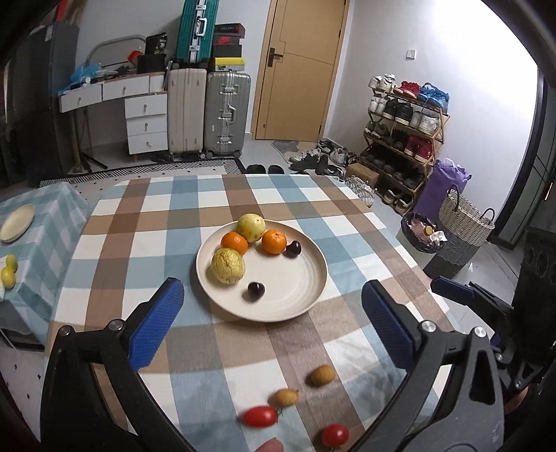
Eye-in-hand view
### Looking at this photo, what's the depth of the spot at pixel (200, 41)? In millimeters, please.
1382 millimeters

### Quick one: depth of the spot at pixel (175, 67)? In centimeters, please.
143.3 centimeters

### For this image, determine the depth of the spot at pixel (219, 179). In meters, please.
0.632 meters

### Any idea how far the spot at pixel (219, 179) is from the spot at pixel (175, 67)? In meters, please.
1.643 meters

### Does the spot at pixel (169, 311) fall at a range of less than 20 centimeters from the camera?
yes

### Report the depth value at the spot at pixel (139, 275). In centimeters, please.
32.1 centimeters

